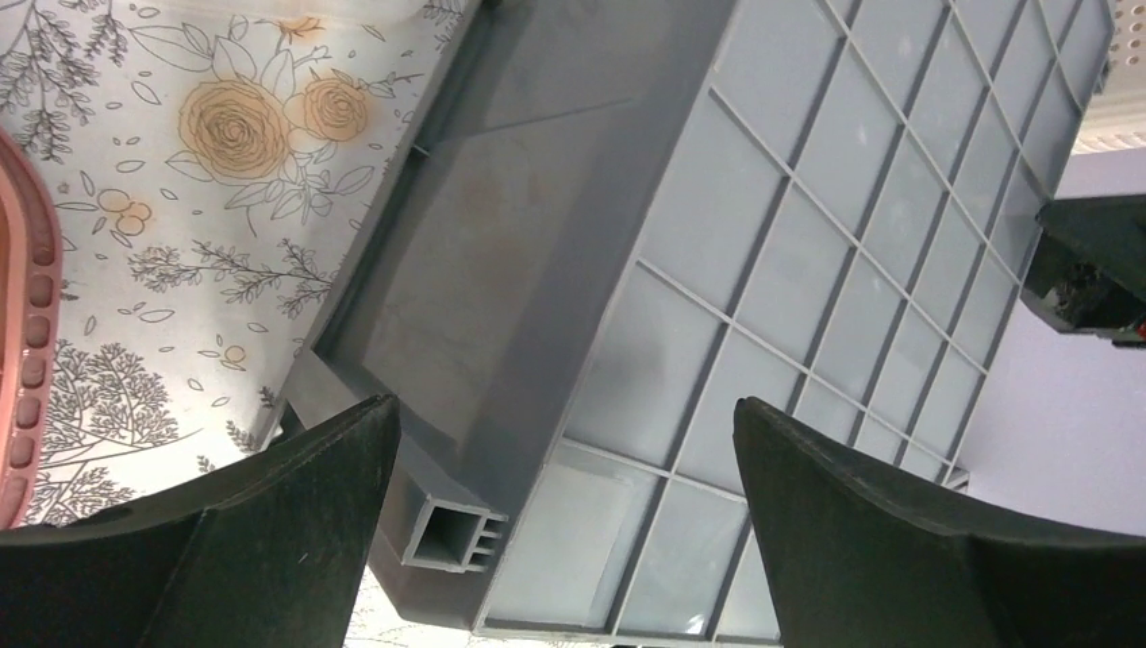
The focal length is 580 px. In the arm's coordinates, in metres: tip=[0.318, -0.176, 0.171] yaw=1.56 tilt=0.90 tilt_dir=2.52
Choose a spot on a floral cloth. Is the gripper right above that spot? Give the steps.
Floral cloth: pixel (208, 127)
Where the gripper would land: (567, 402)
Offset right in the image ~ -0.061 m
Offset up in the image ~ 0.083 m
Image right, in the arm's axes = (cos(yaw), sin(yaw)) = (cos(1.56), sin(1.56)) = (0.011, 1.000)
Image up, in the arm's axes = (-sin(yaw), cos(yaw)) = (-1.000, 0.011)
Move = offset right * image right + offset up * image up = -0.061 * (0.011, 1.000) + 0.083 * (-1.000, 0.011) = (-0.084, -0.060) m
Goal = tip + move = (0.318, -0.176) + (-0.084, -0.060) = (0.234, -0.236) m
Distance to move = sqrt((-0.084)**2 + (-0.060)**2) = 0.103 m
Lined up (within 0.02 m)? 0.103 >= 0.02, so no
